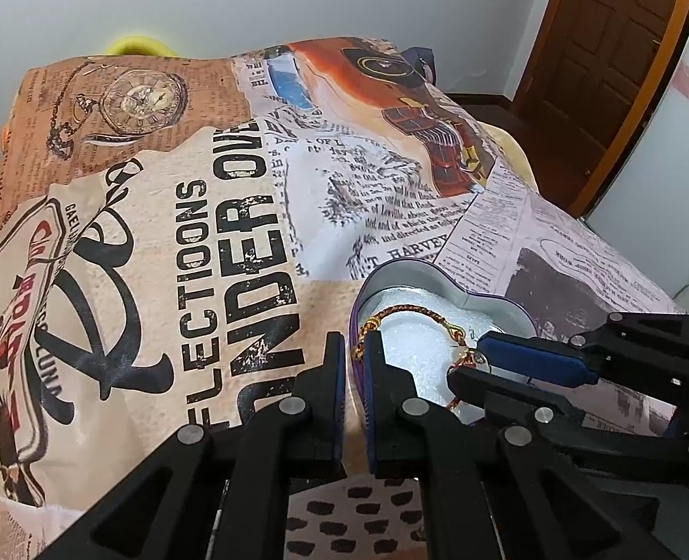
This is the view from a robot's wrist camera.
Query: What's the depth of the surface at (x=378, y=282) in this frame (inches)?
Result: The depth is 7.0in.
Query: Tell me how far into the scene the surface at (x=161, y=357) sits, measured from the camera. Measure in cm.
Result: I'd estimate 15.9cm.
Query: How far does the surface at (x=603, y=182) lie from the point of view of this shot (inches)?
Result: It's roughly 34.4in from the lens.
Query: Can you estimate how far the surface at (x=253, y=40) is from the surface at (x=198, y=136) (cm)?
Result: Roughly 108.0cm in a straight line.
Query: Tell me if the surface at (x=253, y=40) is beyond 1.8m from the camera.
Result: No.
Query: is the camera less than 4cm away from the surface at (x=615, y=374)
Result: No.
